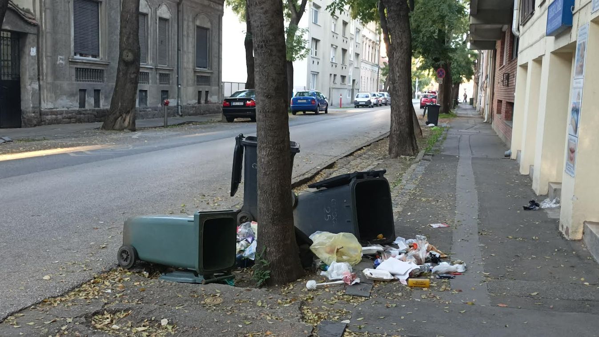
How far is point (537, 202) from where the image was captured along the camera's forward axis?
371 inches

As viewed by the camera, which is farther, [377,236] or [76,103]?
[76,103]

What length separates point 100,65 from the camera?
81.0 ft

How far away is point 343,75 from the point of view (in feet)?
225

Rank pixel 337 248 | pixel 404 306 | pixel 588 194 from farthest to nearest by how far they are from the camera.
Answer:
pixel 588 194
pixel 337 248
pixel 404 306

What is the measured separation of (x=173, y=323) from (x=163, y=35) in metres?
26.8

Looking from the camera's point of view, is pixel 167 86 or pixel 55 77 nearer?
pixel 55 77

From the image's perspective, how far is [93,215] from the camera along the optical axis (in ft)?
25.4

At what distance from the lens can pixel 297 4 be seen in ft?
126

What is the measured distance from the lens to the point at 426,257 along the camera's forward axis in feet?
20.2

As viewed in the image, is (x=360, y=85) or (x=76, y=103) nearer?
(x=76, y=103)

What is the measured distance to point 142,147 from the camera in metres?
15.8

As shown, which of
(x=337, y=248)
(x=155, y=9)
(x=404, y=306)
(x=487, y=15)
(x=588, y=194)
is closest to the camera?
(x=404, y=306)

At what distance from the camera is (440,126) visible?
27344 millimetres

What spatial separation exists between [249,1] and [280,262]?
7.37ft

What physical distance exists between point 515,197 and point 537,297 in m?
5.04

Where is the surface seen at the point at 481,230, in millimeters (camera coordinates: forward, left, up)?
(7625, -2241, -763)

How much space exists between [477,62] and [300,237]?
5952 cm

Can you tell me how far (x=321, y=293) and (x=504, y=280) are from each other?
1.72 meters

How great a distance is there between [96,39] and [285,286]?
71.3 feet

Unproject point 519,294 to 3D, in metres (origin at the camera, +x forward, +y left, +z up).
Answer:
(5.21, -1.85, -1.05)

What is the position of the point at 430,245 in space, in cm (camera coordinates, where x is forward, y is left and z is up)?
(659, -139, -81)

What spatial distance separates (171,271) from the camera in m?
5.65
